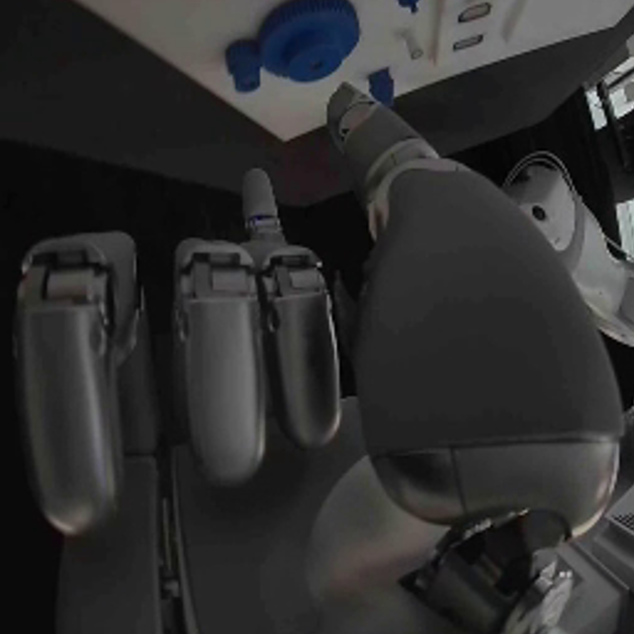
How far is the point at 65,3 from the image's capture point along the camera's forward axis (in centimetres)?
9.3

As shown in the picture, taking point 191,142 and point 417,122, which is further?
point 417,122

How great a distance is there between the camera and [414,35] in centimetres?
18.6

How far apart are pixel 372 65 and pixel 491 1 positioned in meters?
0.100

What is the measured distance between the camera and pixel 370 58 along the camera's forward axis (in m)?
0.207

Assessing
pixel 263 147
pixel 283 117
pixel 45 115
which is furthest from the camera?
pixel 263 147

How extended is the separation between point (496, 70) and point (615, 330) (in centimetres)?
42.9

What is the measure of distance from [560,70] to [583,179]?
4.298 feet

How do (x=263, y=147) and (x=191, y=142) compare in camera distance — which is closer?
(x=191, y=142)

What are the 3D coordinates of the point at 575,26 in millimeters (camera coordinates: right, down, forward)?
(237, -196, 189)

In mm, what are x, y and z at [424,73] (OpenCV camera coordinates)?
(97, -171, 250)

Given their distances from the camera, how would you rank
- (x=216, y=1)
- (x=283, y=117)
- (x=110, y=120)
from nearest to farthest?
(x=216, y=1)
(x=110, y=120)
(x=283, y=117)

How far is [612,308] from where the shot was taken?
0.422m

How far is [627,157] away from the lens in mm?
1014

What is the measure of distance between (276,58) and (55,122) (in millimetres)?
161

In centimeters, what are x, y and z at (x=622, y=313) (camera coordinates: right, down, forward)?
(50.5, 3.0, 41.6)

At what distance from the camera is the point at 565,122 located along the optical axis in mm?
1188

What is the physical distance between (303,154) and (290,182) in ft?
0.398

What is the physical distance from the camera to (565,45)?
0.784 ft

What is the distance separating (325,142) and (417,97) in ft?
0.384

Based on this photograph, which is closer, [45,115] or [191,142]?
[45,115]

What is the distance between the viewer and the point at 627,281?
1.323 ft

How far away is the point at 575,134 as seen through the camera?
1.167 m
